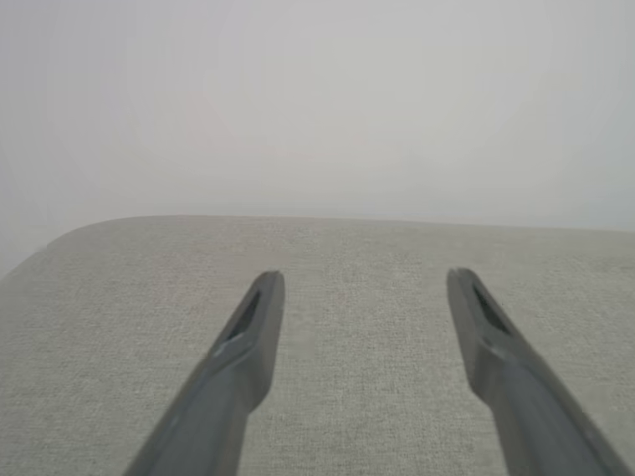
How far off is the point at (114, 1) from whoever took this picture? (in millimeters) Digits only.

504

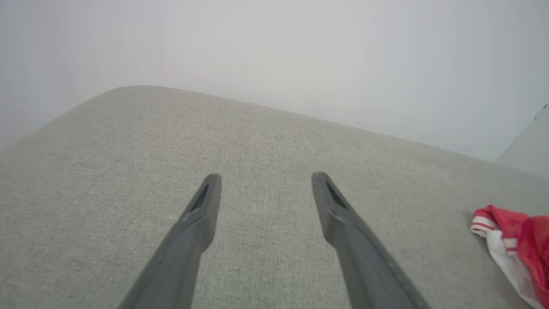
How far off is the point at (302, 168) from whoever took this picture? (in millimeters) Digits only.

283

